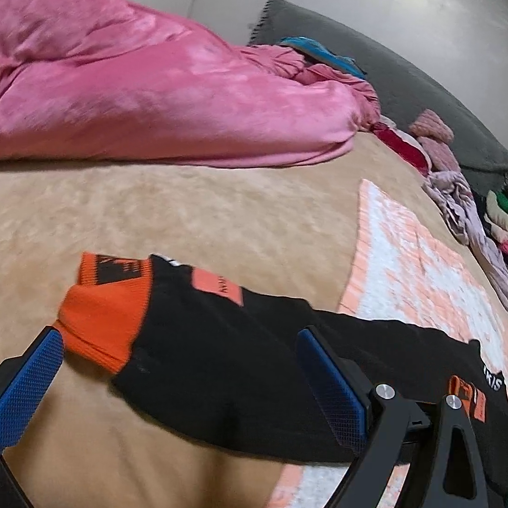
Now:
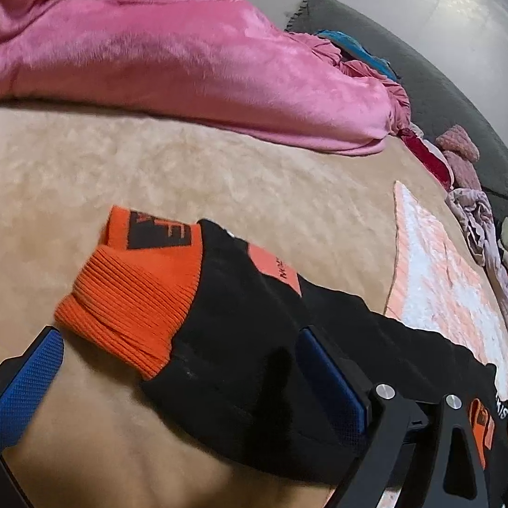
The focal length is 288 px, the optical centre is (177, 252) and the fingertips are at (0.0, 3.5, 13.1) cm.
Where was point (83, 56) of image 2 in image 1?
[49, 121]
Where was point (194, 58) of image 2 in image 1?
[144, 108]
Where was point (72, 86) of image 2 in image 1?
[44, 147]
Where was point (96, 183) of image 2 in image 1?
[72, 232]
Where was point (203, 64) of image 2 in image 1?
[153, 112]
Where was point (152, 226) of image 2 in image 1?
[112, 265]
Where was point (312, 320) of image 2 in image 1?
[252, 324]
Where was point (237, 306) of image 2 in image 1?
[179, 318]
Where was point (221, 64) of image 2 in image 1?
[168, 109]
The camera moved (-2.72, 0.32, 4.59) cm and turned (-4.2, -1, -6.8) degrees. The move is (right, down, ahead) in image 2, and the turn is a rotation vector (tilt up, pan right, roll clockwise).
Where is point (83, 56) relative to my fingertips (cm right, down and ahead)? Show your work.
Same point in image 1: (49, 121)
Lens distortion: too large to triangulate
Estimated depth: about 19.3 cm
Right of the camera: about -8.0 cm
Down from the camera: about -16.6 cm
From the fingertips = (right, down, depth) - fingertips = (-8.0, -16.6, 19.3) - (0.0, 3.5, 13.1) = (-8.0, -20.1, 6.2) cm
Between the fingers? no
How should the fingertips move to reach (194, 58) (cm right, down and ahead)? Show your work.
Same point in image 1: (144, 108)
Lens distortion: too large to triangulate
Estimated depth: about 22.8 cm
Right of the camera: about 1.6 cm
Down from the camera: about -18.4 cm
From the fingertips = (right, down, depth) - fingertips = (1.6, -18.4, 22.8) - (0.0, 3.5, 13.1) = (1.6, -21.9, 9.7) cm
Between the fingers? no
